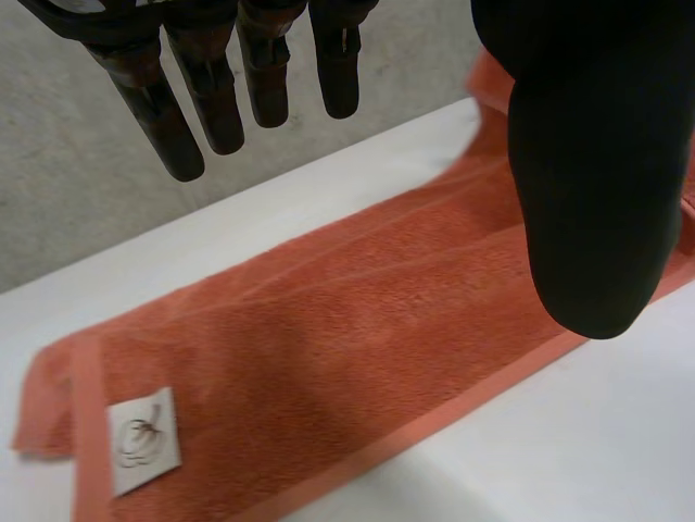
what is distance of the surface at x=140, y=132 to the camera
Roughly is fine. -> 58 cm
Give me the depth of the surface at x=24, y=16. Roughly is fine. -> 48 cm
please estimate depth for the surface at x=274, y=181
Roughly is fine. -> 69 cm
